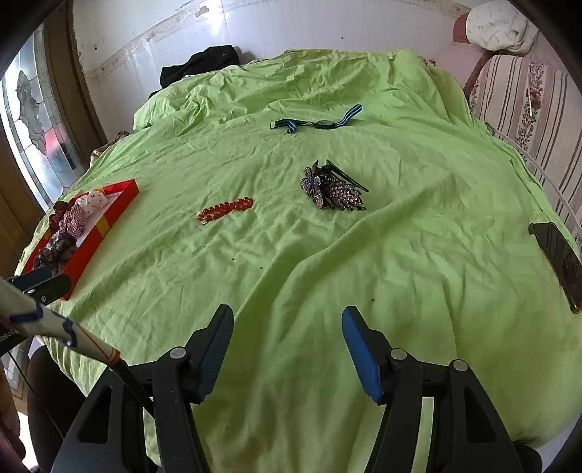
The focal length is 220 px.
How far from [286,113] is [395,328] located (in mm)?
549

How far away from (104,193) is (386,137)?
2.015ft

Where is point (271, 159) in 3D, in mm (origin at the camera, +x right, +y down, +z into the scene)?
(-26, -153, 352)

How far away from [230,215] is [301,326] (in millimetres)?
169

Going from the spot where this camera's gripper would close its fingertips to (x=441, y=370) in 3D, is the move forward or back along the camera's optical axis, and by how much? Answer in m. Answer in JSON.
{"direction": "back", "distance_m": 0.065}

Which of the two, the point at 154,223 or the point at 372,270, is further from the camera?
the point at 154,223

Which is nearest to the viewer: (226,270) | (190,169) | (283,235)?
(226,270)

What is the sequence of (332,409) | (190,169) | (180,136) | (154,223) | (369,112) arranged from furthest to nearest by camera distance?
1. (180,136)
2. (369,112)
3. (190,169)
4. (154,223)
5. (332,409)

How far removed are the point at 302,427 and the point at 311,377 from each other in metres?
0.036

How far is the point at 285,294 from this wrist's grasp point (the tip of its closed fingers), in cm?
4.4

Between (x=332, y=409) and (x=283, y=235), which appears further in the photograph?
(x=283, y=235)

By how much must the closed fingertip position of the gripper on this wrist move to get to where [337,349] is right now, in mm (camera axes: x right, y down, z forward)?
(33, 31, 12)

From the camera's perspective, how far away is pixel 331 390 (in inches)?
4.82

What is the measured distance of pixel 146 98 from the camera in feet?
2.626

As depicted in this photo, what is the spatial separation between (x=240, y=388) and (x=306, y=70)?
67.9 centimetres

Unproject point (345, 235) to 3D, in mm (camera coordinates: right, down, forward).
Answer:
(54, -14, 202)

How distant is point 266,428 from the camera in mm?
111

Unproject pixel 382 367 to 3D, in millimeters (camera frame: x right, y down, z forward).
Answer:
(35, 42, 68)

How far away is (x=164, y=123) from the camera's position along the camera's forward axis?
1.769ft

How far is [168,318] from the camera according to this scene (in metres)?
0.173

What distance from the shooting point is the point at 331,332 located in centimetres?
15.0

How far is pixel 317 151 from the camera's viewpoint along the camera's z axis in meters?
0.361

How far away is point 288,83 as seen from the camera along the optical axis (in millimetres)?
479

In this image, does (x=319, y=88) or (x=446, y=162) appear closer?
(x=446, y=162)

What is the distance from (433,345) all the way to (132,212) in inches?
17.30

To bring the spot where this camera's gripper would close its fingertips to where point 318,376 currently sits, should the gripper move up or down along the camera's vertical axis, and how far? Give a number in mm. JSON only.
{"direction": "down", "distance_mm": 46}

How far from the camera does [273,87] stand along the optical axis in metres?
0.487
